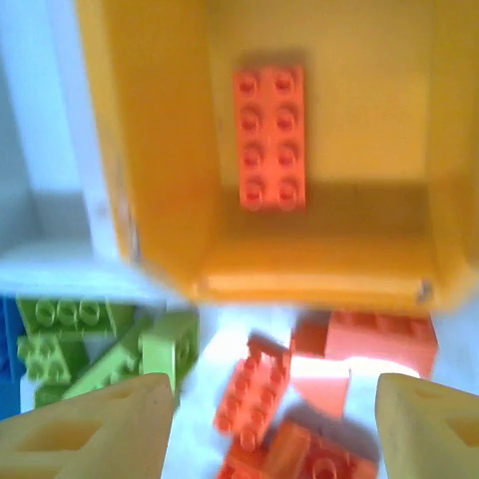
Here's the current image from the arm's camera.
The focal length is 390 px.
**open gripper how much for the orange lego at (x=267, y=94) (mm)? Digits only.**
30

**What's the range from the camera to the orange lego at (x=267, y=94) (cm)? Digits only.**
17.2

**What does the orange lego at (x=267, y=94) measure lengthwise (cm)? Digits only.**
6.2

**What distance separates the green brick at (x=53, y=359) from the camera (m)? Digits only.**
0.243

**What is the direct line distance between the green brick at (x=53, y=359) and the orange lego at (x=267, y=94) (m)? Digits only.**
0.205

